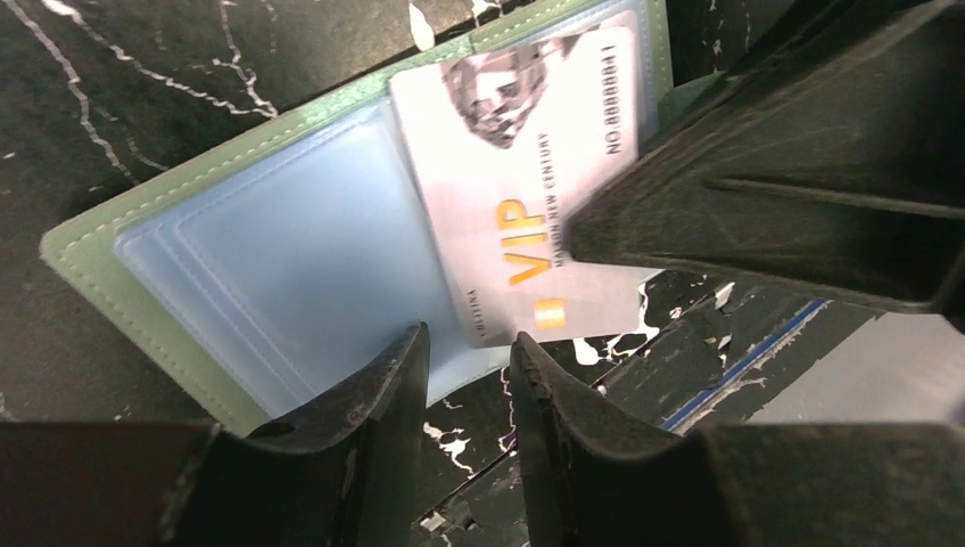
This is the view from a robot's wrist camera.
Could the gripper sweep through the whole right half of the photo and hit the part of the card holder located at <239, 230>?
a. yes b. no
b.
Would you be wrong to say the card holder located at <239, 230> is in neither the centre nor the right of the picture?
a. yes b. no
b.
